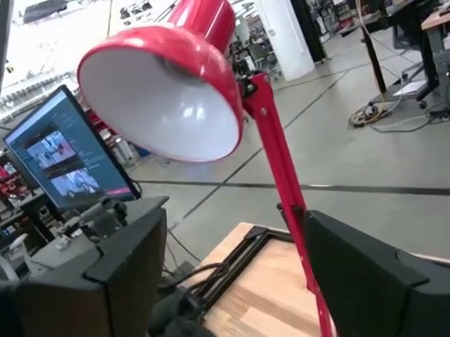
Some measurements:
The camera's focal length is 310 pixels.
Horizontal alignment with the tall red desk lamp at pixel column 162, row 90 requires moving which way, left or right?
Going by the photo, left.
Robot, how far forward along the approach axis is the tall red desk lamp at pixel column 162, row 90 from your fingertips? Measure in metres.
About 0.161 metres along the axis.
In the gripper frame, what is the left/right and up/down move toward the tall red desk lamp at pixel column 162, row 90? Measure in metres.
You'd move 0.048 metres left and 0.030 metres up.
